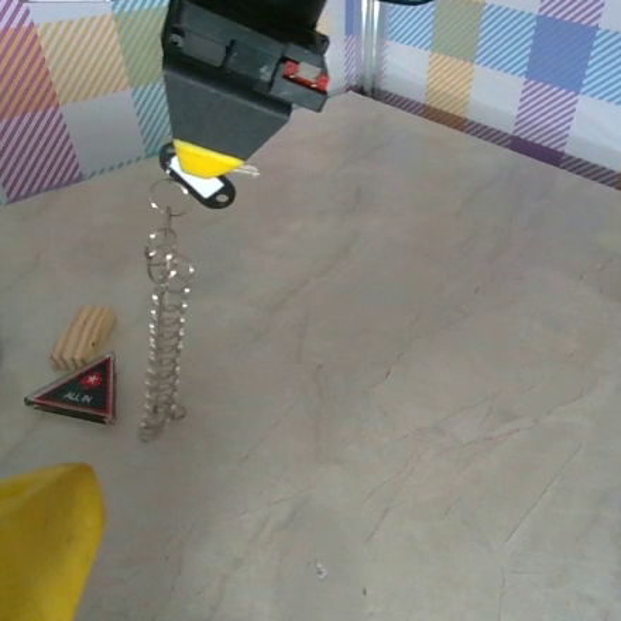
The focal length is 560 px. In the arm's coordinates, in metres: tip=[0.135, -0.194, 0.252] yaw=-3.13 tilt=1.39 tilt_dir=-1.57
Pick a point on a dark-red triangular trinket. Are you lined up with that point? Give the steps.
Dark-red triangular trinket: pixel (78, 391)
Where the gripper would land, going straight down: below the picture
Gap right in the picture ≈ -0.204 m
Gap up in the picture ≈ 0.222 m
Picture right, in the arm's axes = (cos(yaw), sin(yaw)) = (cos(-3.13), sin(-3.13)) = (-1.000, -0.012)
Picture up, in the arm's axes = (-sin(yaw), cos(yaw)) = (0.012, -1.000)
Move = gap right × picture right + gap up × picture up = -0.204 × (-1.000, -0.012) + 0.222 × (0.012, -1.000) = (0.207, -0.220) m
New position = tip + move = (0.135, -0.194) + (0.207, -0.220) = (0.342, -0.414) m
Distance to move = √(0.207² + (-0.220)²) = 0.302 m
Lined up (within 0.02 m)? 0.302 ≥ 0.02, so no
